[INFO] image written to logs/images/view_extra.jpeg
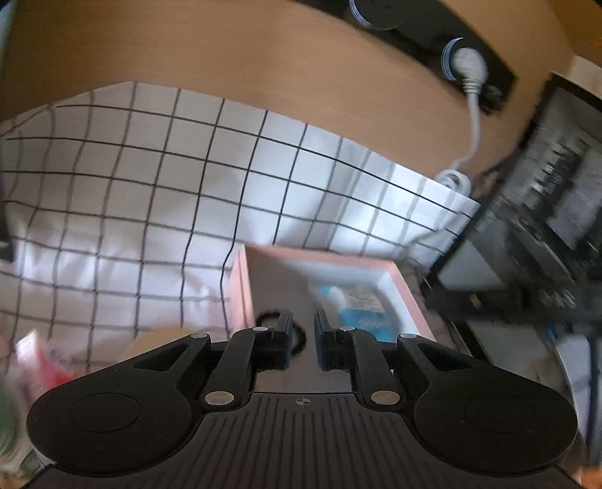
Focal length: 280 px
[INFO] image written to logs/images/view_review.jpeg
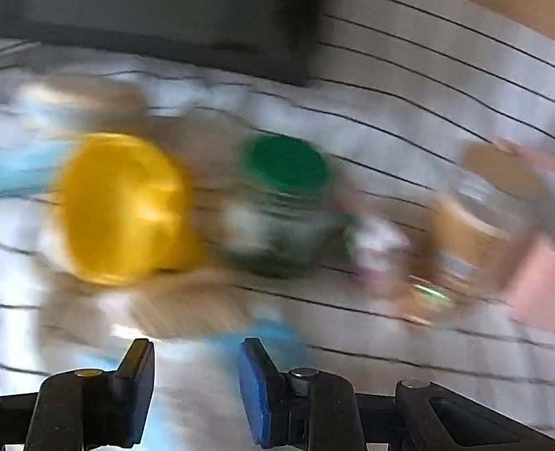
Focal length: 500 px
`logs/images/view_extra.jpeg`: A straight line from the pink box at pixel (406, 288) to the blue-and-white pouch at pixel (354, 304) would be 74 millimetres long.
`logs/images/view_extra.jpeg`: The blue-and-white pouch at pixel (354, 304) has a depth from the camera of 305 millimetres.
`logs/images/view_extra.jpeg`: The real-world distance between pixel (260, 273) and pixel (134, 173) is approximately 173 millimetres.
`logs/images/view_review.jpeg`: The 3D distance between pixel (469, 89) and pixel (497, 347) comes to 288 millimetres.
